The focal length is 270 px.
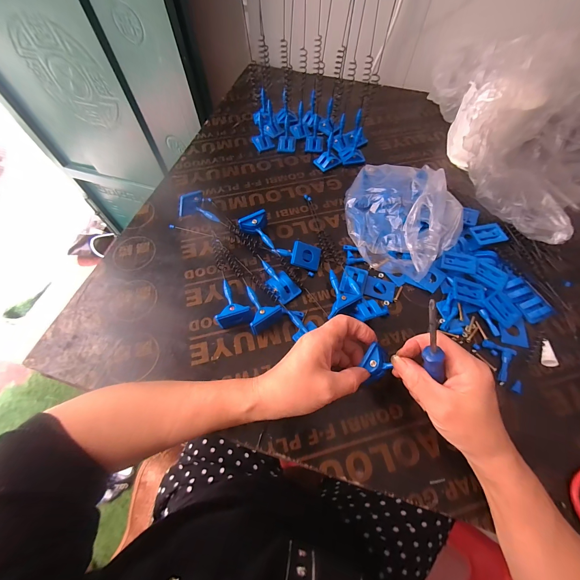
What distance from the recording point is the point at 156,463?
0.585 meters

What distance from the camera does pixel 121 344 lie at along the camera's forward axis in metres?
0.339

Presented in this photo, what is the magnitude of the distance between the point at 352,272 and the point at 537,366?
25.3 cm

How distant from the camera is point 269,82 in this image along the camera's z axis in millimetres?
483

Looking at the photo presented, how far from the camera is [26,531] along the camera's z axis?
184 millimetres

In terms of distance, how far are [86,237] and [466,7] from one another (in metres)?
1.666

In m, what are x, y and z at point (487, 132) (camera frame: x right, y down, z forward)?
(0.284, -0.226, 0.383)

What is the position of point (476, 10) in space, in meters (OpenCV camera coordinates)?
(0.390, -0.584, 0.556)

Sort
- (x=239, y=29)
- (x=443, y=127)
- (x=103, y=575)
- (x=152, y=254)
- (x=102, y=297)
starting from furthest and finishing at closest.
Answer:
(x=239, y=29)
(x=443, y=127)
(x=152, y=254)
(x=102, y=297)
(x=103, y=575)

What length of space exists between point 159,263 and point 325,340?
28.7 centimetres

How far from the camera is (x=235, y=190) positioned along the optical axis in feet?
1.553

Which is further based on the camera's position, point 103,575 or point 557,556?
point 557,556

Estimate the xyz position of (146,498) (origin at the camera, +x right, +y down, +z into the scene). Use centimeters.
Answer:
(-30.1, 43.8, 55.9)

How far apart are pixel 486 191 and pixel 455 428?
356 mm

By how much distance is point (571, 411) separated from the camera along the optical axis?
0.305 metres

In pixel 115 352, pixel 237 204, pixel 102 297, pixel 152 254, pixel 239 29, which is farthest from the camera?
pixel 239 29

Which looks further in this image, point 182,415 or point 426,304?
point 426,304

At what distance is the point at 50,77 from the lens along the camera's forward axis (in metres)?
0.732

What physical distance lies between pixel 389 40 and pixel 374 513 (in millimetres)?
926

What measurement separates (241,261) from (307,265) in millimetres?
102

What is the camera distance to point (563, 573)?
20.7cm

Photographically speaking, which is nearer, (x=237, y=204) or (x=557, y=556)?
(x=557, y=556)

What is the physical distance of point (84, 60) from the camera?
0.662m
